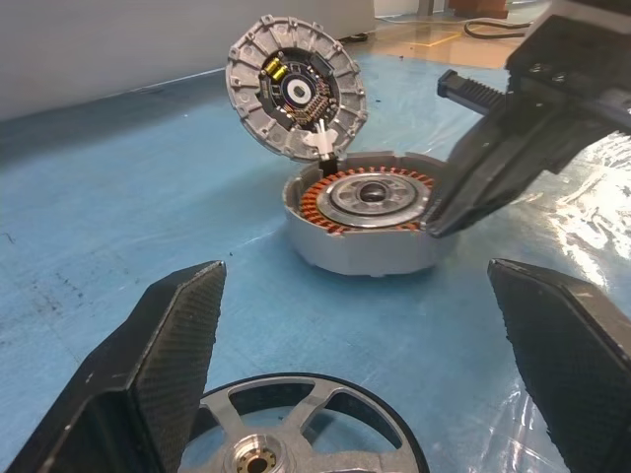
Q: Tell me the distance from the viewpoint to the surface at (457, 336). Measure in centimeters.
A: 16.9 cm
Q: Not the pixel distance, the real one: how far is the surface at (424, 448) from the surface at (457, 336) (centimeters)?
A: 5.4 cm
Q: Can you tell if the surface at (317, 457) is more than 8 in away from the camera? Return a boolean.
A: false
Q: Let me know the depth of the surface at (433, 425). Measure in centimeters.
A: 13.8 cm
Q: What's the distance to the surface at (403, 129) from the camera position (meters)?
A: 0.369 m
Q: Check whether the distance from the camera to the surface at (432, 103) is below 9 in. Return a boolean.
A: false
